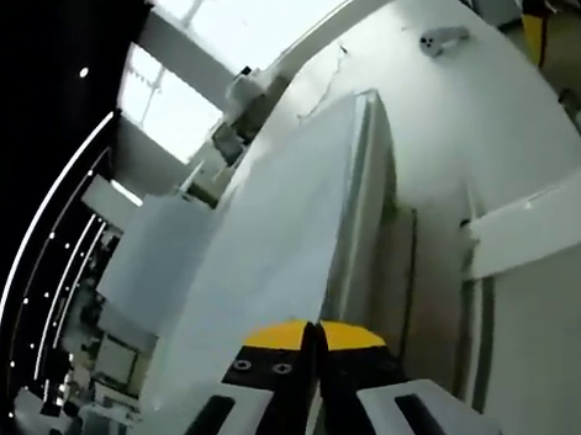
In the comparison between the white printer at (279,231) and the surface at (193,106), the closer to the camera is the white printer at (279,231).
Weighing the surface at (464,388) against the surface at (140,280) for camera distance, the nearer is the surface at (464,388).
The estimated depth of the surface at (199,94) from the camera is 295.0 cm.
